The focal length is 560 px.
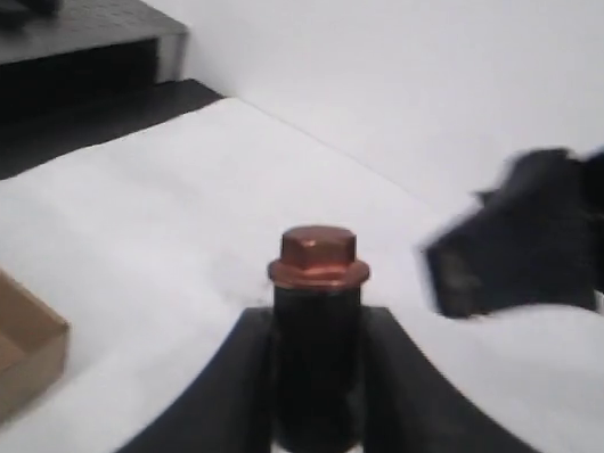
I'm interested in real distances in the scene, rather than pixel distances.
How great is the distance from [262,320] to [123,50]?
0.675 m

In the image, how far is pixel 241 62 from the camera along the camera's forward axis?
2.483 feet

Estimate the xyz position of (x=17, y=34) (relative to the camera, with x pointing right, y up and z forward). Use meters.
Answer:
(-0.313, 0.212, 0.620)

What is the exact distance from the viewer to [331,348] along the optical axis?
0.348ft

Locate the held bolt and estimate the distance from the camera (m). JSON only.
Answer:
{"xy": [317, 257], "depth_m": 0.106}

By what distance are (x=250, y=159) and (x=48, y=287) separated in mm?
288

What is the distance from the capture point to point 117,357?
414mm

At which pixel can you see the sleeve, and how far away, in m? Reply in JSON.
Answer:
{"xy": [317, 364], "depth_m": 0.106}

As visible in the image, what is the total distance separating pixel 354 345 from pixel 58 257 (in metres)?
0.413

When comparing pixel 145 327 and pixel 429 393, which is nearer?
pixel 429 393

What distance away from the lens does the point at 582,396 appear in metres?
0.530

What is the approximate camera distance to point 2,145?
1.819 feet

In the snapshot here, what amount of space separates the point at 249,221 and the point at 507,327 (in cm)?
28.3

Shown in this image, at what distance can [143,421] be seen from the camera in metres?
0.385

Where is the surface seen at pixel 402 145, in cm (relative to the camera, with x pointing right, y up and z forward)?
(12.5, 10.1, 69.1)

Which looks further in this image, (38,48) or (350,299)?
(38,48)

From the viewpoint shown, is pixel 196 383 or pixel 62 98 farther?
pixel 62 98

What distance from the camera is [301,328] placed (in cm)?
10.5

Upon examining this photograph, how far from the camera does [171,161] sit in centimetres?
61.6
